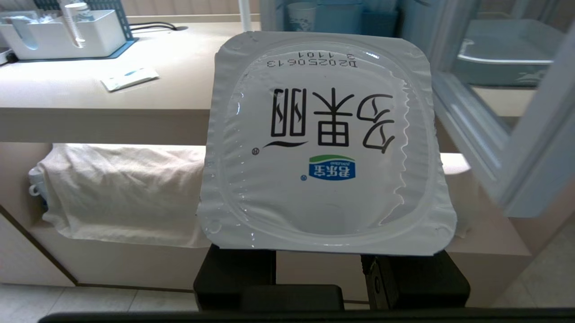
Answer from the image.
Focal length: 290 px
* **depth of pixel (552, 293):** 46.8 inches
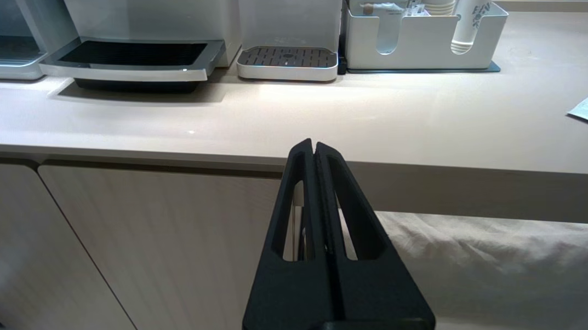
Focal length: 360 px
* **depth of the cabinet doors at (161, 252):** 25.9 inches
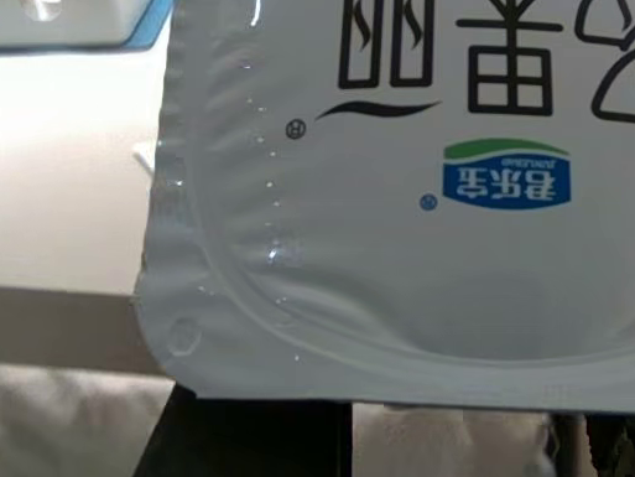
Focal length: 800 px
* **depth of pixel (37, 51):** 30.9 inches
